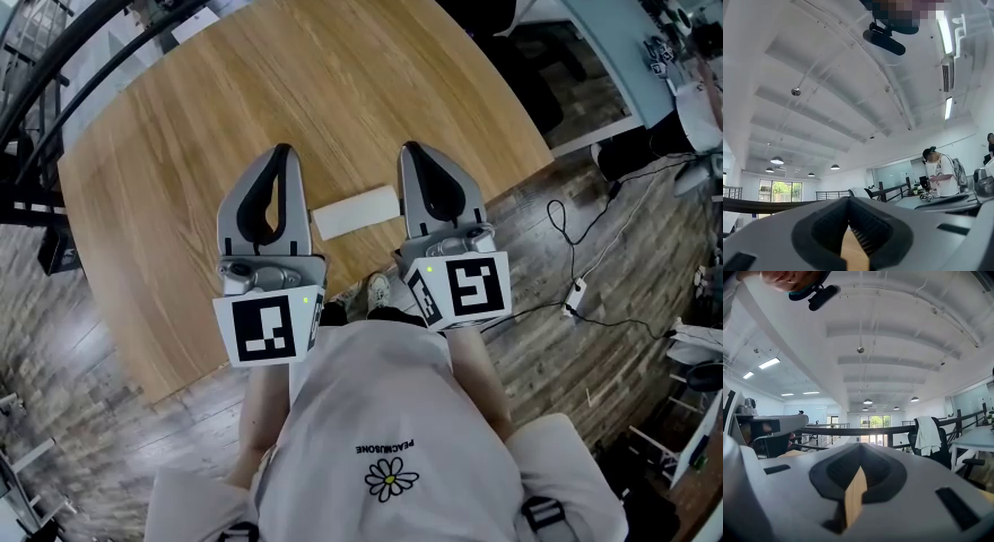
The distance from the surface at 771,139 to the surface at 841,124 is 3.49 m.
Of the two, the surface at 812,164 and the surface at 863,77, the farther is the surface at 812,164.
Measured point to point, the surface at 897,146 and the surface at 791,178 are 6.22 m apart.
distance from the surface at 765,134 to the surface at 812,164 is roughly 3.67 m
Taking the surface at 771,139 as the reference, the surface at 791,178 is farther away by 1.07 m.
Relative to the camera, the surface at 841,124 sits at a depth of 4.19 m.
